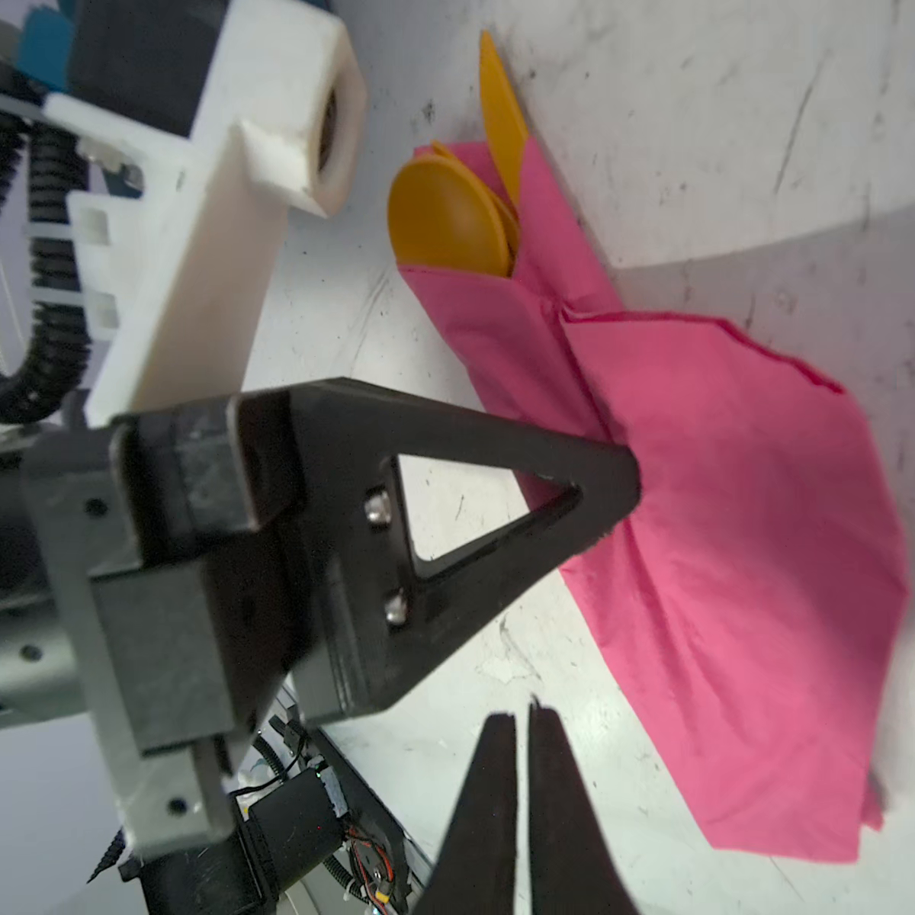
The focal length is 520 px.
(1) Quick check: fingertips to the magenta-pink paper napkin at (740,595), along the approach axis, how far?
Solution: 2.9cm
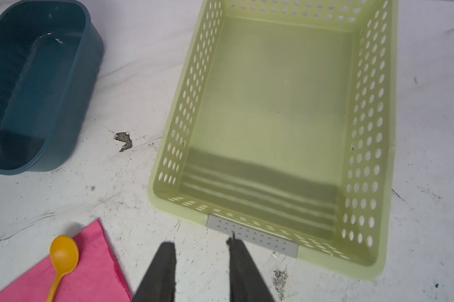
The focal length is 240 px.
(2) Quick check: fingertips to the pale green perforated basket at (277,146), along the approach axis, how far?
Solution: 19.5cm
